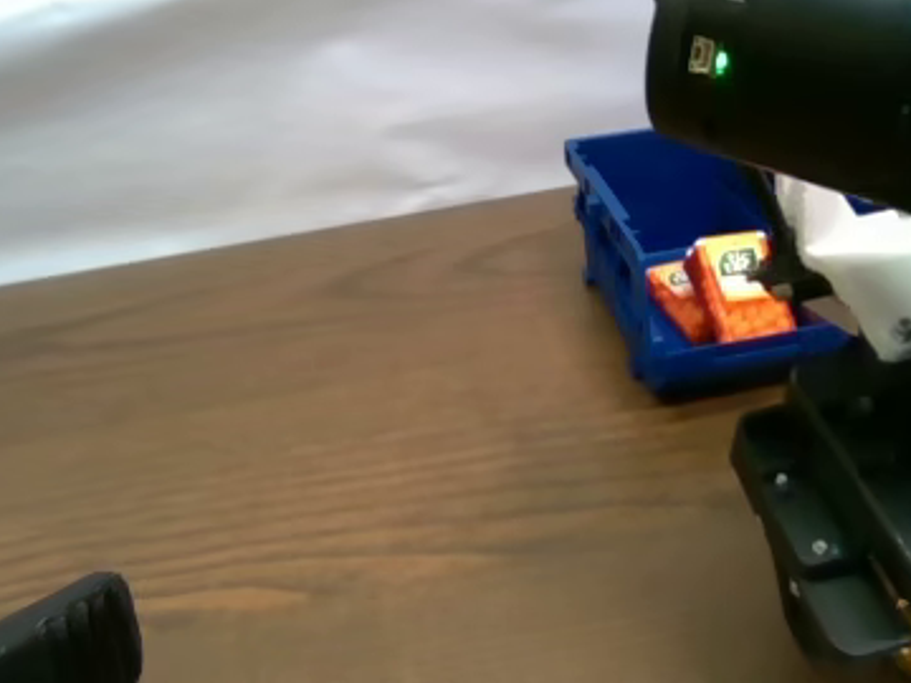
1. What is the separation between the fingertips and the orange box at (750, 314)? (in millimetres)
312 mm
2. What is the separation between the fingertips and the blue tray at (661, 198)? (in millimetres)
426 mm
